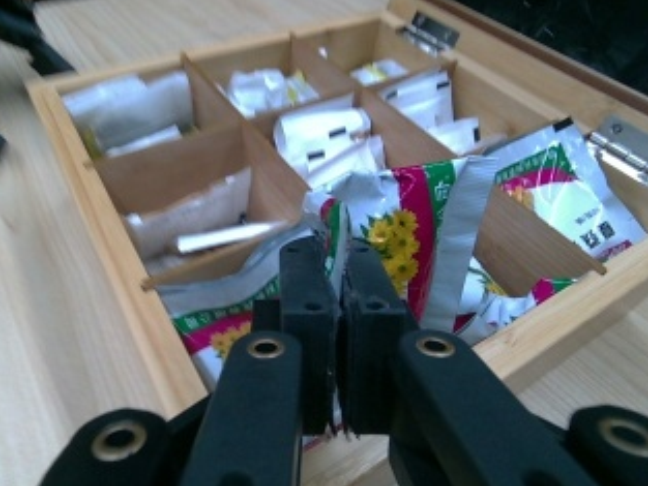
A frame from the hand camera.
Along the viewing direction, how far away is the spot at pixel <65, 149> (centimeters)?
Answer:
18.0 centimeters.
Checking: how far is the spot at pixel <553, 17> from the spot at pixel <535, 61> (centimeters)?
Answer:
181.7 centimeters.
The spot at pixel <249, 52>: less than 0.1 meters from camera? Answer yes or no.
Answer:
No.
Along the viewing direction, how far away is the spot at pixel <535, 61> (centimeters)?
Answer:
24.7 centimeters.
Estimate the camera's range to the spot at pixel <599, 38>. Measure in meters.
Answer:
1.766 meters.
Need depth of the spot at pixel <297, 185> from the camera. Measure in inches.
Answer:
7.1 inches.
